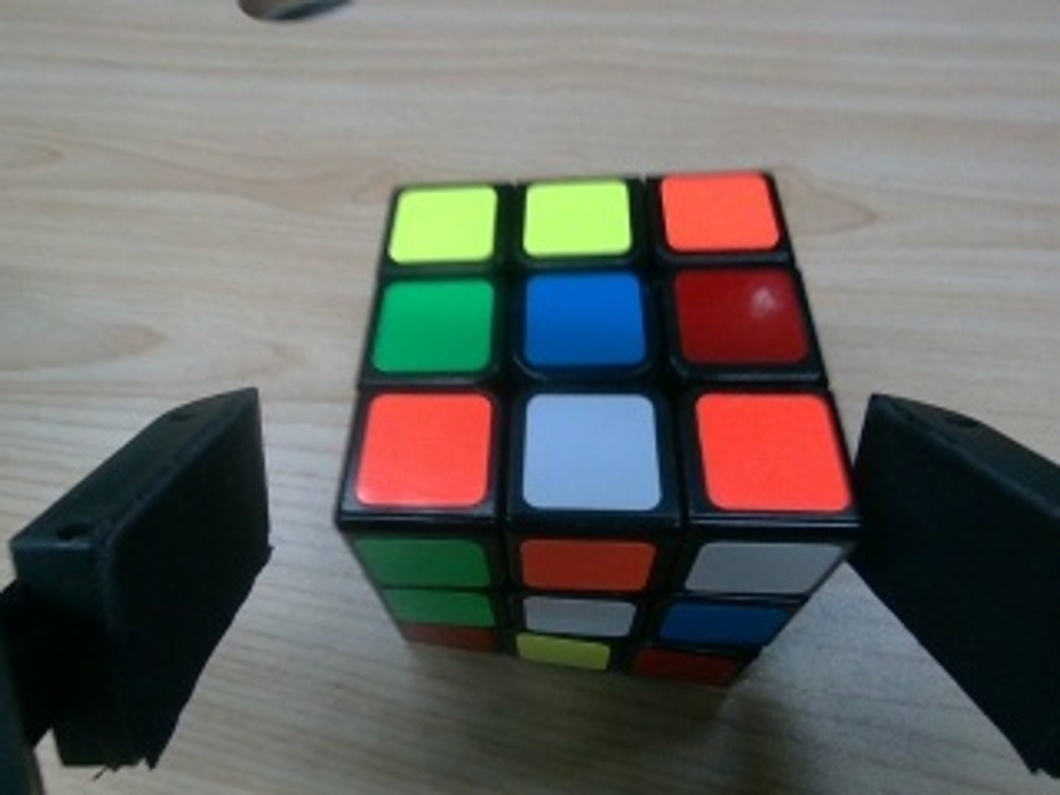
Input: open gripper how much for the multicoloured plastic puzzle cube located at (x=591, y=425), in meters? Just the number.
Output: 0.053
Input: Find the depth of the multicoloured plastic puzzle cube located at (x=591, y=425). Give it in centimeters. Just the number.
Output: 7.5
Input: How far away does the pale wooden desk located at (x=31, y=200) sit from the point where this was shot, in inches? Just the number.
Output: 8.2
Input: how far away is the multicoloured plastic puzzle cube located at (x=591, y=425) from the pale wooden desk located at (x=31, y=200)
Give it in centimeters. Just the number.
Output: 20.4
